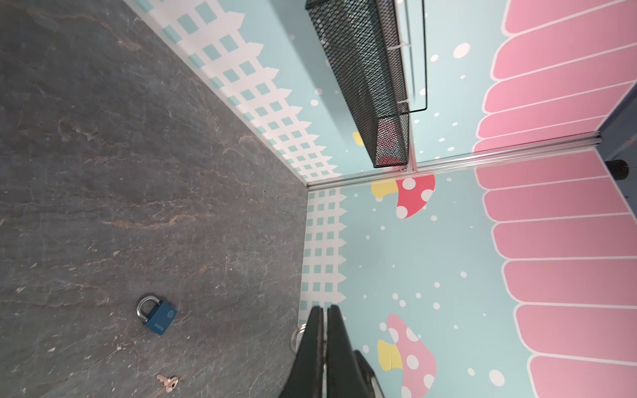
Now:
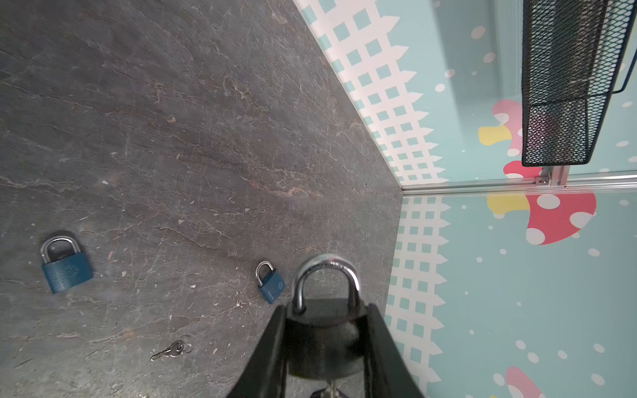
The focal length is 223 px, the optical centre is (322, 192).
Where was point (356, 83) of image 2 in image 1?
[240, 98]
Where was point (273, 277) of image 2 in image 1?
[161, 308]
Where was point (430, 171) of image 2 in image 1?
[326, 168]
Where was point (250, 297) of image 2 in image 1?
[134, 335]
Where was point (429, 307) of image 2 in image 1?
[334, 285]
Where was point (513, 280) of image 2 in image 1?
[389, 248]
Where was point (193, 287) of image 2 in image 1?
[52, 350]
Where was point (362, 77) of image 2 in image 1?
[244, 92]
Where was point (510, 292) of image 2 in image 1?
[388, 258]
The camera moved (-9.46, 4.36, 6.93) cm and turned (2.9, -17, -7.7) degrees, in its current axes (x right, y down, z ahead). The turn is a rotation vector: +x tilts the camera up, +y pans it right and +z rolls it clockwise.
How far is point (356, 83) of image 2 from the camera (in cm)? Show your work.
Same point in image 1: (240, 98)
Lens distortion: small, but non-square pixels can throw off triangulation
Depth ≈ 58.7 cm
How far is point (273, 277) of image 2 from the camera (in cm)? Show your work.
Same point in image 1: (161, 308)
Lens distortion: small, but non-square pixels can throw off triangulation
Depth ≈ 35.1 cm
